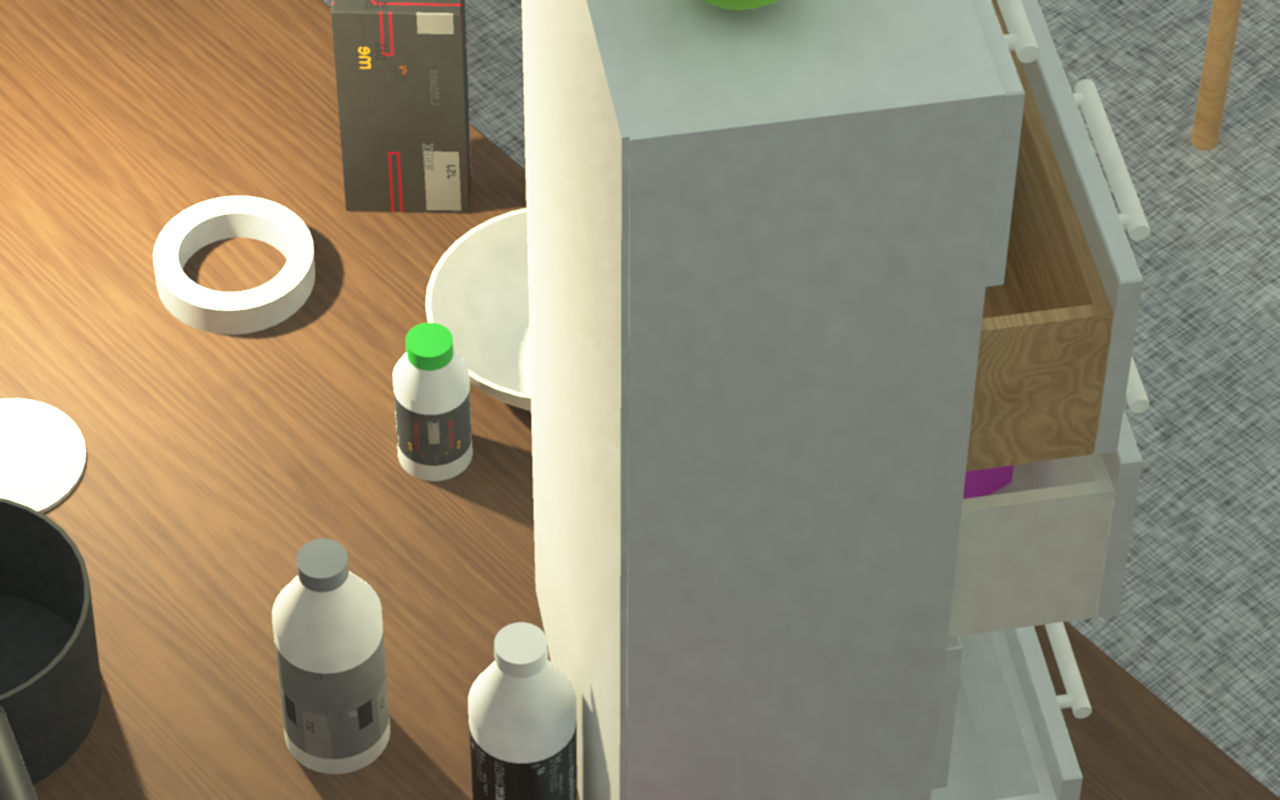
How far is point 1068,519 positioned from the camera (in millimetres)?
1940

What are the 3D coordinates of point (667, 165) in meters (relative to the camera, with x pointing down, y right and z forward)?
(-0.106, 0.012, 1.682)

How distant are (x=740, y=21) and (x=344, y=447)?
798 millimetres

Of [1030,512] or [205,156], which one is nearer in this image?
[1030,512]

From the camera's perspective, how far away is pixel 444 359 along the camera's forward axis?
236.7 centimetres

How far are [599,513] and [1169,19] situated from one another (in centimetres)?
212.8

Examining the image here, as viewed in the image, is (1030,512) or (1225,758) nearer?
(1030,512)

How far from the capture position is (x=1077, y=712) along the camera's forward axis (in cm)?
222.1

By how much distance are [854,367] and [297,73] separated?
0.979 meters

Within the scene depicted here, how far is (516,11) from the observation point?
3.951 meters

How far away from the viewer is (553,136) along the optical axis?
1938mm

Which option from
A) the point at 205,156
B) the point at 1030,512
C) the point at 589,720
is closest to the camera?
the point at 1030,512

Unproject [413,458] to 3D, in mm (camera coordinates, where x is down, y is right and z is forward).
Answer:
(38, -147, 2423)

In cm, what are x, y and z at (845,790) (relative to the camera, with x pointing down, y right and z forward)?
(21.6, 11.4, 206.6)

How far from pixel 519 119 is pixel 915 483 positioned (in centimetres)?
200.4

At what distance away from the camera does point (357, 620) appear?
2192 millimetres

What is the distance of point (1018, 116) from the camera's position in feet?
5.614

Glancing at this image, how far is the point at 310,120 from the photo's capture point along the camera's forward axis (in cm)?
266.1

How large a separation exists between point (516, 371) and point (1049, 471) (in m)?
0.556

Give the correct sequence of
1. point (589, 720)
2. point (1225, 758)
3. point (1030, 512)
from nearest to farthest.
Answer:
1. point (1030, 512)
2. point (589, 720)
3. point (1225, 758)

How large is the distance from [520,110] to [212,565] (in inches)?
60.06

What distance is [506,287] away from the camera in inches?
99.73
